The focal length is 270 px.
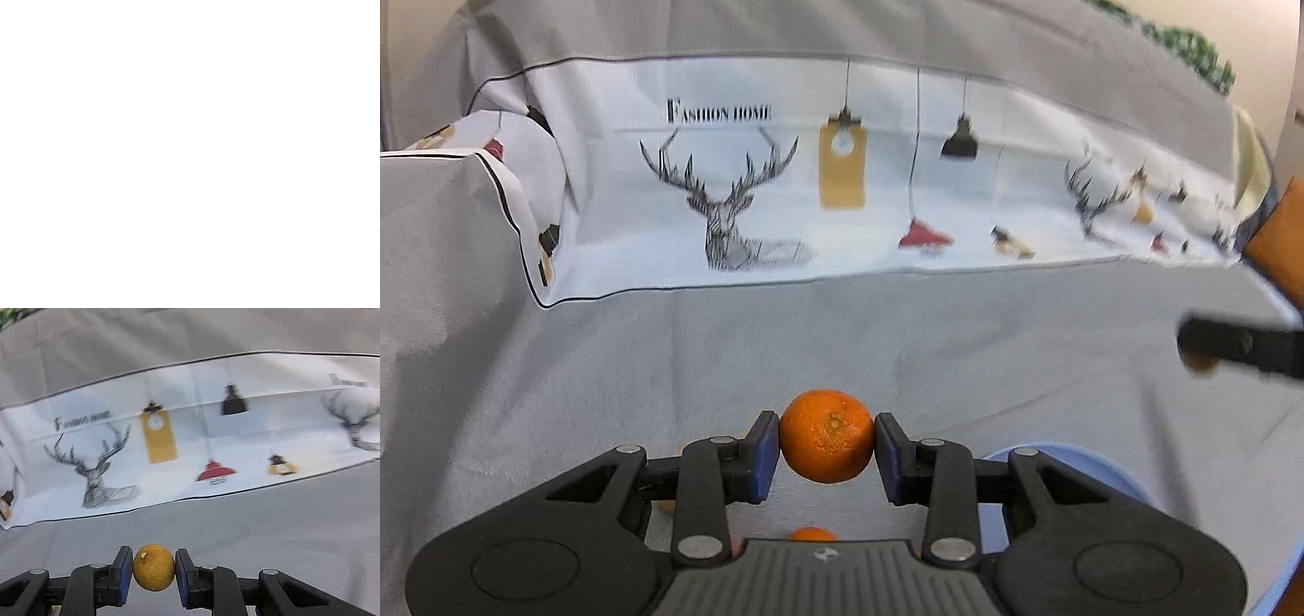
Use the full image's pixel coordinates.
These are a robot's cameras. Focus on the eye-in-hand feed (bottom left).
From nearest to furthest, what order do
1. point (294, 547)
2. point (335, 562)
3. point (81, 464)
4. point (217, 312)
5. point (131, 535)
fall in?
1. point (335, 562)
2. point (294, 547)
3. point (131, 535)
4. point (217, 312)
5. point (81, 464)

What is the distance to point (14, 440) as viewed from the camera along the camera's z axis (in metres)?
0.54

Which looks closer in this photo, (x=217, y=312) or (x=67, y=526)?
(x=67, y=526)

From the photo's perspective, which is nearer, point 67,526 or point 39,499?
point 67,526

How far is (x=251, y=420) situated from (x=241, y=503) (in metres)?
0.20

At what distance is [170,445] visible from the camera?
1.955 feet

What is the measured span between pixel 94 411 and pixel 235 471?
1.063ft

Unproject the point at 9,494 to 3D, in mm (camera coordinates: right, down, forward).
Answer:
(-400, 66, 527)

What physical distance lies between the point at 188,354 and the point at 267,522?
35.8 centimetres

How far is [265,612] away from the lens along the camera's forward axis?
0.260 feet

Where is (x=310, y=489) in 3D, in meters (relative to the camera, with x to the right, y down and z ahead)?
(0.225, 0.045, 0.481)

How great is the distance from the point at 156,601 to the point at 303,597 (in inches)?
11.46

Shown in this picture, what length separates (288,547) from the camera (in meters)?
0.37

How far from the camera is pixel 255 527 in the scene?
0.42m

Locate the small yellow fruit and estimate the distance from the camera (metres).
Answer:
(153, 567), 0.127 metres

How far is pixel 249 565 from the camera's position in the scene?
0.36 m

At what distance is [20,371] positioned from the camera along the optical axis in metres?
0.53

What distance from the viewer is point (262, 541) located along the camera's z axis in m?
0.39
